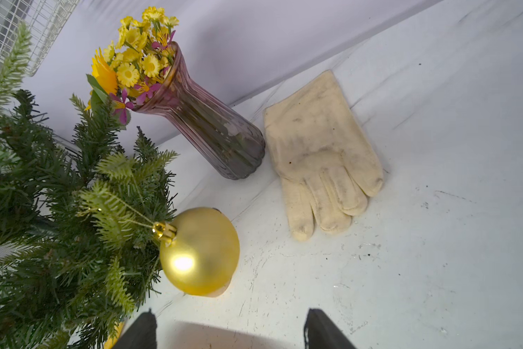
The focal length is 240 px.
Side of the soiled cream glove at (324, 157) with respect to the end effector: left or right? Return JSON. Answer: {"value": "right"}
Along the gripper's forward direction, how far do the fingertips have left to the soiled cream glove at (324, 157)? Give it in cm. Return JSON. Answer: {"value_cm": 26.3}
